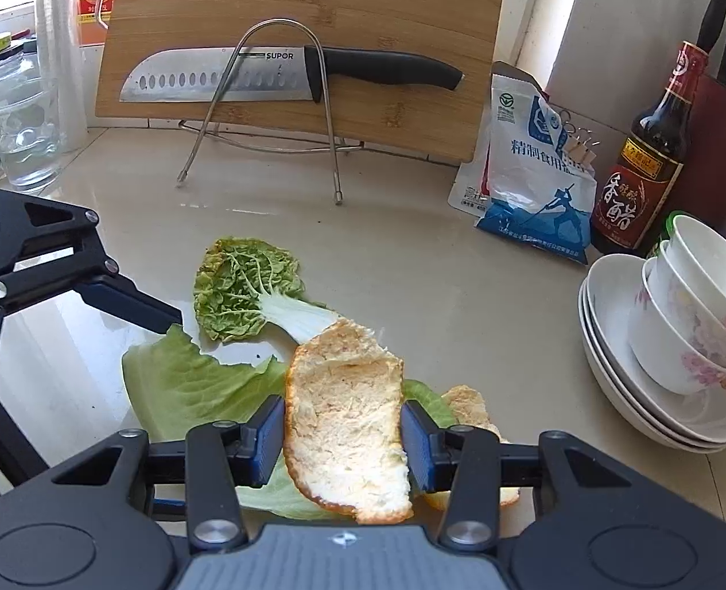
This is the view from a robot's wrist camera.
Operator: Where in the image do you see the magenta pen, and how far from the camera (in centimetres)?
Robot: Magenta pen not found
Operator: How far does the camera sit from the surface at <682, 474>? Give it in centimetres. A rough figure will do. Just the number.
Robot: 22
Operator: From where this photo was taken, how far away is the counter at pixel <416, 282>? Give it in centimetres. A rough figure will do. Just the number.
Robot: 31
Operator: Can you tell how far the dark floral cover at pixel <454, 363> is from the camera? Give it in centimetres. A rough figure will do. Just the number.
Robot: No dark floral cover in this image
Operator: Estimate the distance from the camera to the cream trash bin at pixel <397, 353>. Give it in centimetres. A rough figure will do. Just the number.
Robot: Not found
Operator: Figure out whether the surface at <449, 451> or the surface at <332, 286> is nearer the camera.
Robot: surface at <449, 451>
